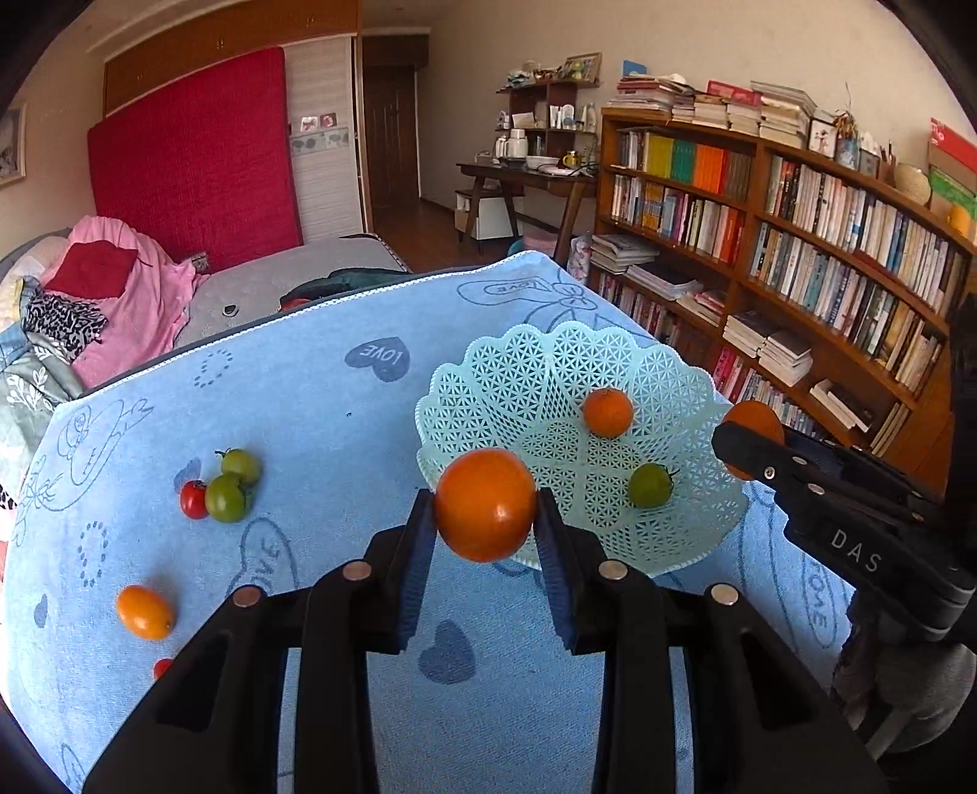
In this wrist-camera image, is the small red tomato at 191,495 closer to the camera than the orange tomato at 486,491 or farther from it?
farther
which direction does the small red tomato at 191,495 need to be dragged to reach the blue cloth at 486,704, right or left?
right
With an aperture of 7 cm, is the gripper wide enough for the orange tomato at 486,491? True or false?
true
In the wrist camera image, does the orange tomato at 486,491 need to be moved right or left to be at the small red tomato at 191,495?
left
Answer up or down. In the frame, which way is the small red tomato at 191,495 from the blue cloth at 486,704?
up
Considering only the vertical axis of the image, is the orange tomato at 486,491 down or up from the blue cloth at 486,704?
up
